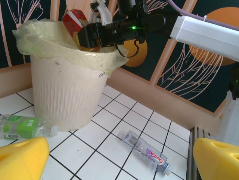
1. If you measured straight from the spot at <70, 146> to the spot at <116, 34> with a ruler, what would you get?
36.5 cm.
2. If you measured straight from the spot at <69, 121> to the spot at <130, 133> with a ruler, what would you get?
22.9 cm.
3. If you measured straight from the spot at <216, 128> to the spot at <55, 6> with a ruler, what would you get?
92.5 cm.
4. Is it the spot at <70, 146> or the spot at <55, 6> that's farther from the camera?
The spot at <55, 6>.
